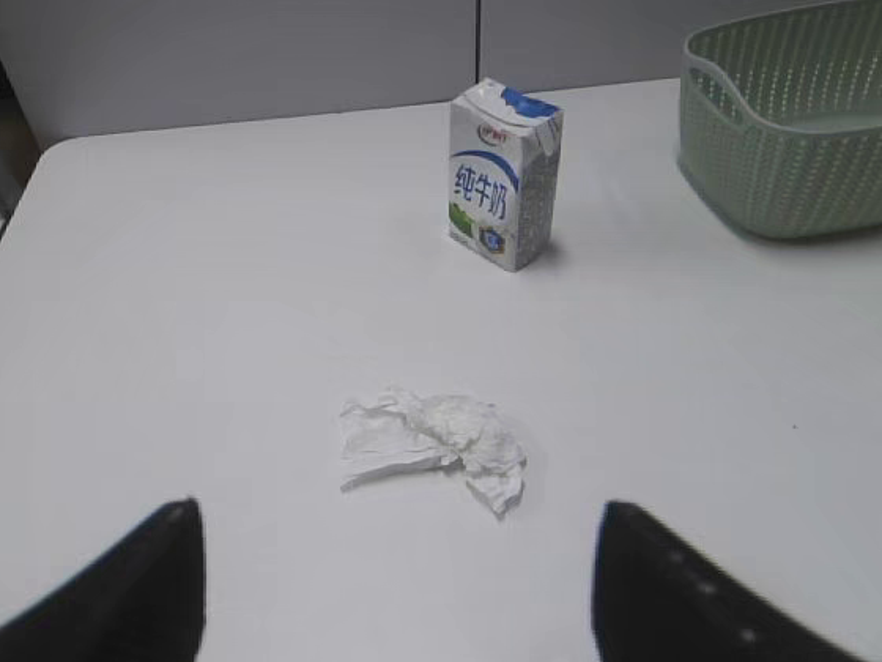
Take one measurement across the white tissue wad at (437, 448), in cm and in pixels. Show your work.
Physical size ≈ 10.1 cm
Endpoints: (344, 432), (524, 463)
Apparent size = √((524 - 344)² + (463 - 432)²) = 183 px
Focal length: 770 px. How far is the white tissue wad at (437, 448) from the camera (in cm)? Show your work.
Depth = focal length × physical size / apparent size = 770 × 10.1 / 183 = 42.5 cm
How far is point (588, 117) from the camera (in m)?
0.65
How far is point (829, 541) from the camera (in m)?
0.37
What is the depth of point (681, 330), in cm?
47.1
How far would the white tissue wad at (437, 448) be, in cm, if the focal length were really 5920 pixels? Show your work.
Depth = focal length × physical size / apparent size = 5920 × 10.1 / 183 = 326.7 cm
